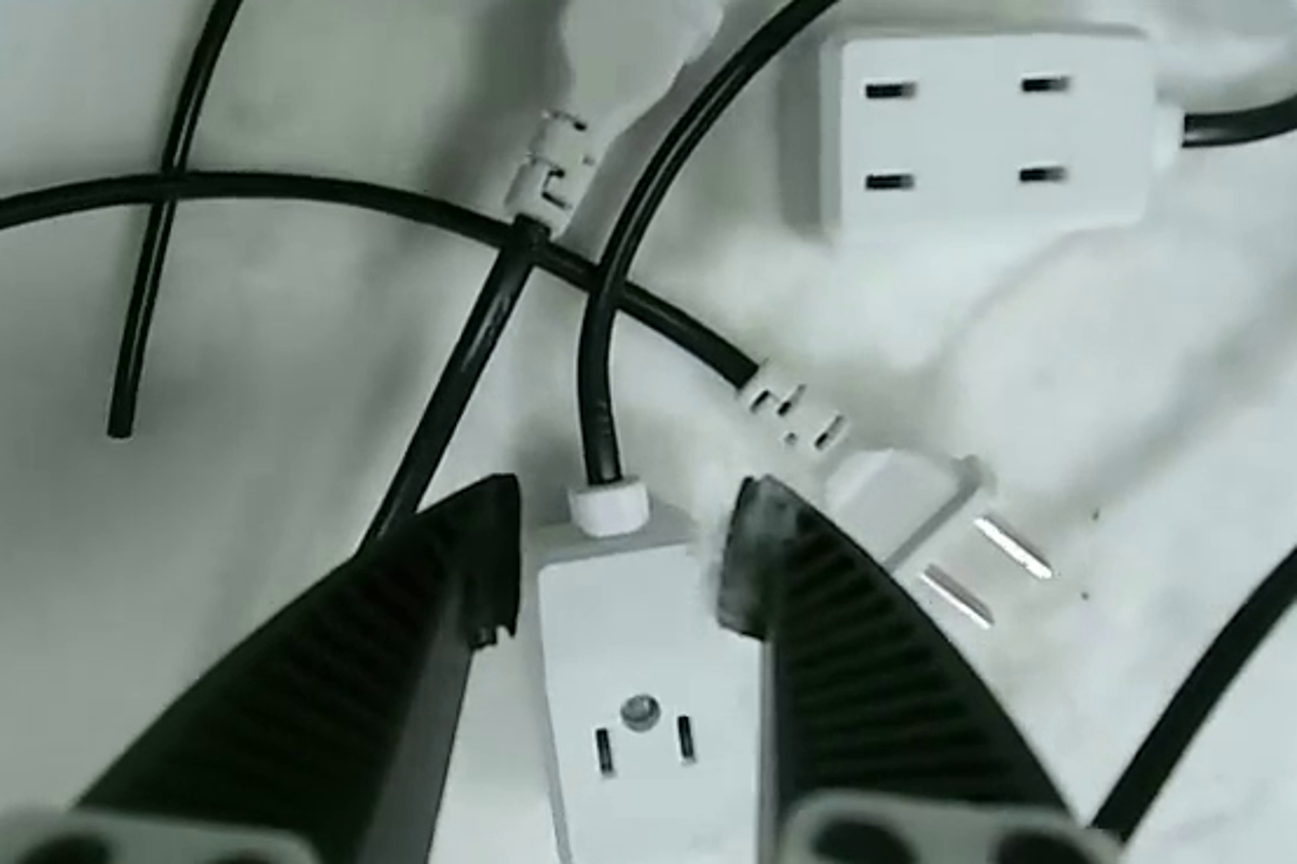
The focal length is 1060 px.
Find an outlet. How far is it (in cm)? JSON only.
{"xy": [972, 132], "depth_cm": 15.1}
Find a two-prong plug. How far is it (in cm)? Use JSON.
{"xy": [637, 22], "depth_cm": 15.7}
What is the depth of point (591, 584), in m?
0.168
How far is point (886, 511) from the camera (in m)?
0.176
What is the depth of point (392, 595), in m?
0.111
